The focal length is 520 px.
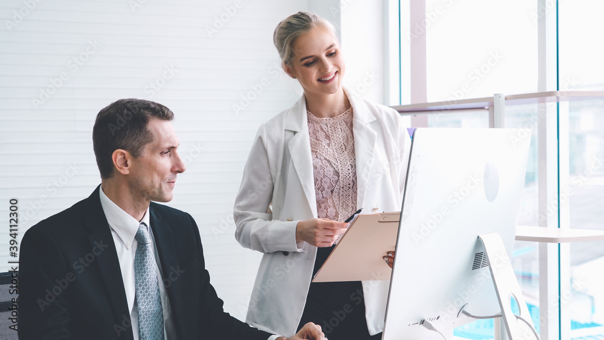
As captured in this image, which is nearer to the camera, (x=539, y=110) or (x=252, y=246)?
(x=252, y=246)

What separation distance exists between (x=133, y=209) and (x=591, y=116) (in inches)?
79.1

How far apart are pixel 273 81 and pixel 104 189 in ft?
7.28

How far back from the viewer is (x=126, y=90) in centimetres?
320

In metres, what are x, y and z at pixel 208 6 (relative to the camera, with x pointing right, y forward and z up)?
(-0.61, 3.36, 1.06)

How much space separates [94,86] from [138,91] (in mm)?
251

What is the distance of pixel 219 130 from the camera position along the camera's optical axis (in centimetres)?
343

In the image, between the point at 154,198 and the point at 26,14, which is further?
the point at 26,14

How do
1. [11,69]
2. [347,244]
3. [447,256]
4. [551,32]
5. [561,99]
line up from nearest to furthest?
[447,256]
[347,244]
[561,99]
[551,32]
[11,69]

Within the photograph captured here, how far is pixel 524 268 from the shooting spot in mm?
2617

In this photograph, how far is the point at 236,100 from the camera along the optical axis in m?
3.46

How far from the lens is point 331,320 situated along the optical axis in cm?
160

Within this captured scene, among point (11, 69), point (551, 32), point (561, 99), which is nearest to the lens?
point (561, 99)

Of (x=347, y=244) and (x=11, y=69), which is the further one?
(x=11, y=69)

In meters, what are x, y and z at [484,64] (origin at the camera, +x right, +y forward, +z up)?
(0.98, 2.80, 0.57)

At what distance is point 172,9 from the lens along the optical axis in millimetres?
3283

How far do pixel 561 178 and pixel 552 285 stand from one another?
0.50 meters

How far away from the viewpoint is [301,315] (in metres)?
1.66

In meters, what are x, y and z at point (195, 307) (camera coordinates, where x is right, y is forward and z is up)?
(-0.32, 1.55, -0.41)

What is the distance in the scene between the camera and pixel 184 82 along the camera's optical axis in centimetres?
333

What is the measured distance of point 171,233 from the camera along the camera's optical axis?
159 centimetres

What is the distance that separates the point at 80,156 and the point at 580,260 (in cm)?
276

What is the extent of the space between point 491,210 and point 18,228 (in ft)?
9.27
